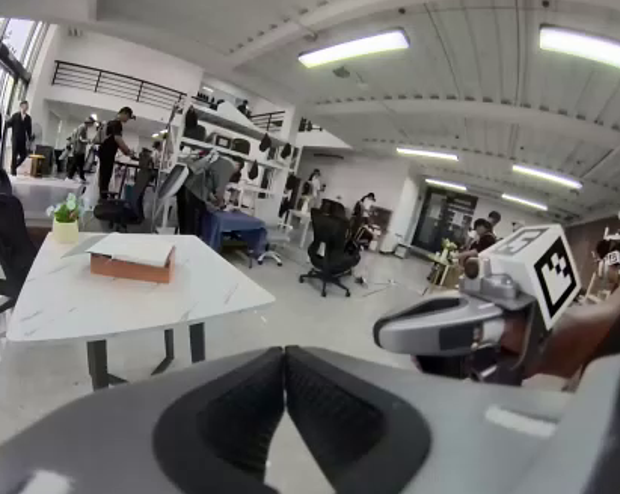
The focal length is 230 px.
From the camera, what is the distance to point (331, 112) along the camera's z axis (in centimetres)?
390.6

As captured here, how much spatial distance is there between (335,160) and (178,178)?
459.6cm

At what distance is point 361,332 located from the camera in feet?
6.991

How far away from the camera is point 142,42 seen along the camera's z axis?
1.778m

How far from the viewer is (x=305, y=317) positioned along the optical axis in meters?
2.122

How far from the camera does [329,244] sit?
2.620 metres

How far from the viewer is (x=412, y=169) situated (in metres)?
5.379

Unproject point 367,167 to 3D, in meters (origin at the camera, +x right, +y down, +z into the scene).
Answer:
(1.468, -1.972, 5.541)

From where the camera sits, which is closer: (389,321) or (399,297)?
(389,321)

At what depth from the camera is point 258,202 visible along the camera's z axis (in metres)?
3.310

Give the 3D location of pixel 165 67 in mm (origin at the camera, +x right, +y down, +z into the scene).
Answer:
(-4368, -5739, 5068)

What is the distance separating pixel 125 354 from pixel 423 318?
1.471 metres

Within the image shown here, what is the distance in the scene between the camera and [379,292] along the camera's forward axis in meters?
3.286

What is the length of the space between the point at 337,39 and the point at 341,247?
238.1 cm

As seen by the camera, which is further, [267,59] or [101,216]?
[267,59]

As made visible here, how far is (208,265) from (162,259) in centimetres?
28.5

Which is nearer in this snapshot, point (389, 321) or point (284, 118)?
point (389, 321)

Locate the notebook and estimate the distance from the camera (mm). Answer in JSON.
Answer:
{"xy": [135, 252], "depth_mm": 528}
